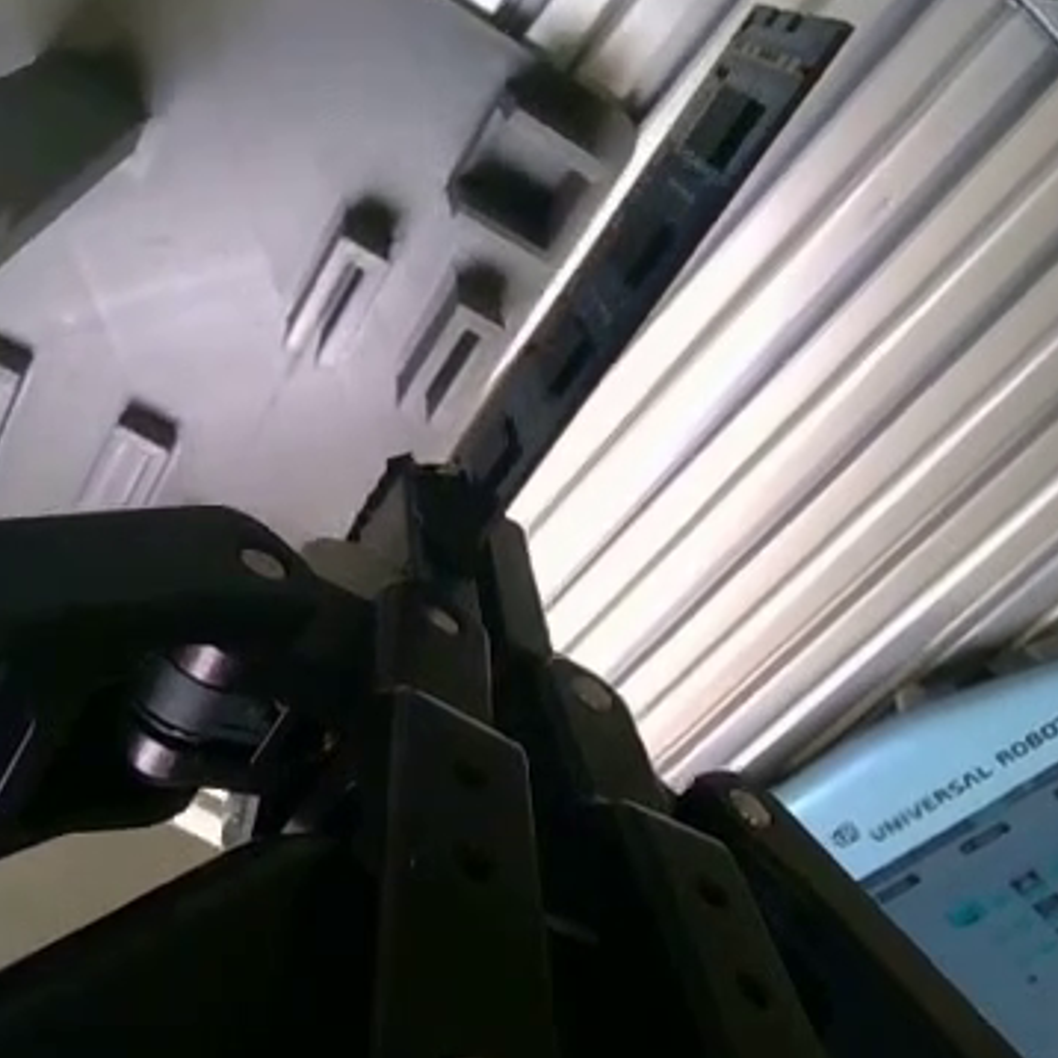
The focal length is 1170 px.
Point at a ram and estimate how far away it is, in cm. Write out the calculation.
Position in the image: (648, 220)
Opposite edges: (477, 474), (805, 15)
Size in pixels = √((805 − 477)² + (474 − 15)²) = 564 px
True size ≈ 6.8 cm
Distance = focal length × true size ÷ size in pixels = 1170 × 6.8 ÷ 564 = 14.1 cm
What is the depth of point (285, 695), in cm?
10.9
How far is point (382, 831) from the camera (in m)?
0.082
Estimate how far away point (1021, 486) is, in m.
0.365
